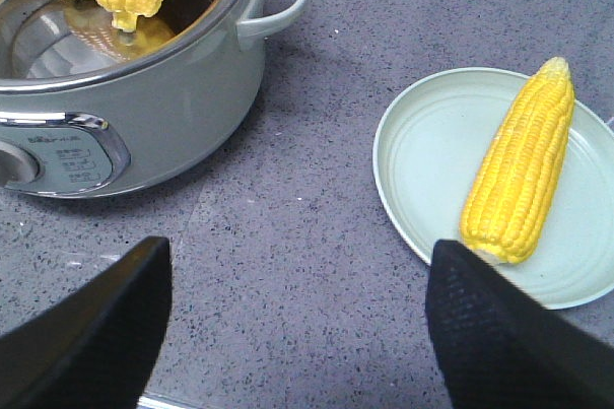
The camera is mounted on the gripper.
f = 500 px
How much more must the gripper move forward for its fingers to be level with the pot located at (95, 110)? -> 6.1in
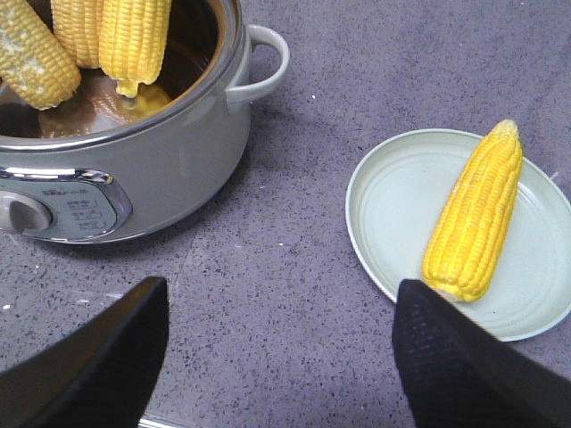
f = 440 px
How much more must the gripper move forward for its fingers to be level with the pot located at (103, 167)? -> 6.1in
